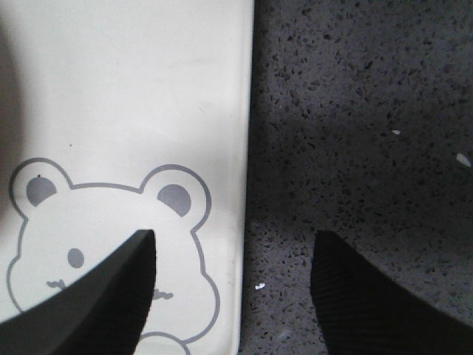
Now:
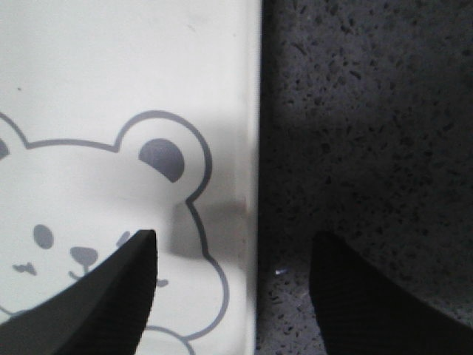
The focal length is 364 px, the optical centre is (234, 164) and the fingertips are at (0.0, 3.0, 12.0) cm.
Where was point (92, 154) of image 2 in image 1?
[121, 194]
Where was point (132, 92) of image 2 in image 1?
[156, 151]
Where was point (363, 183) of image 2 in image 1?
[318, 220]
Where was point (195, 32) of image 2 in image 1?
[204, 112]
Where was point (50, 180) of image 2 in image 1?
[86, 214]
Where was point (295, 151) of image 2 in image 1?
[270, 196]
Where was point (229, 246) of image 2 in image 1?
[221, 266]
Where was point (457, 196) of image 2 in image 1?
[381, 231]
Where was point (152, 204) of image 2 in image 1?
[164, 233]
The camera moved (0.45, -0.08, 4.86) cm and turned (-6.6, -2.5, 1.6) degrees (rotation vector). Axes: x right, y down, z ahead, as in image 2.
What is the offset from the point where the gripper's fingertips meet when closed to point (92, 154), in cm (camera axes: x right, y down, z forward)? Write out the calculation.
In image 1: (121, 194)
Lens distortion: small
Without the rotation = (121, 194) rotated by (6.6, 2.5, -1.6) degrees = (139, 155)
Parallax in x = 139 - 92 = 47 px
Pixels from centre = 139 - 234 = -95 px
Depth = (focal length * move right - pixels from centre * move ahead) / parallax = (364 * 0.45 - (-95) * 4.86) / 47 = (163.8 - (-461.7)) / 47 = 625.5 / 47 = 13.3 cm
Right of the camera = (x - centre x) * depth / focal length = (92 - 234) * 13.3 / 364 = -5.2 cm
Down from the camera = (y - centre y) * depth / focal length = (154 - 164) * 13.3 / 364 = -0.4 cm
From the fingertips = (right, down, depth) - fingertips = (-5.2, -0.4, 13.3) - (0.0, 3.0, 12.0) = (-5.2, -3.4, 1.3) cm
Between the fingers? no
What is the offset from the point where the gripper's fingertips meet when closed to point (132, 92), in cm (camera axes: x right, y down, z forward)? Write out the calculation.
In image 1: (156, 151)
Lens distortion: small
Without the rotation = (156, 151) rotated by (6.6, 2.5, -1.6) degrees = (171, 111)
Parallax in x = 171 - 132 = 39 px
Pixels from centre = 171 - 234 = -63 px
Depth = (focal length * move right - pixels from centre * move ahead) / parallax = (364 * 0.45 - (-63) * 4.86) / 39 = (163.8 - (-306.18)) / 39 = 469.98 / 39 = 12.1 cm
Right of the camera = (x - centre x) * depth / focal length = (132 - 234) * 12.1 / 364 = -3.4 cm
Down from the camera = (y - centre y) * depth / focal length = (92 - 164) * 12.1 / 364 = -2.4 cm
From the fingertips = (right, down, depth) - fingertips = (-3.4, -2.4, 12.1) - (0.0, 3.0, 12.0) = (-3.4, -5.4, 0.1) cm
Between the fingers? no
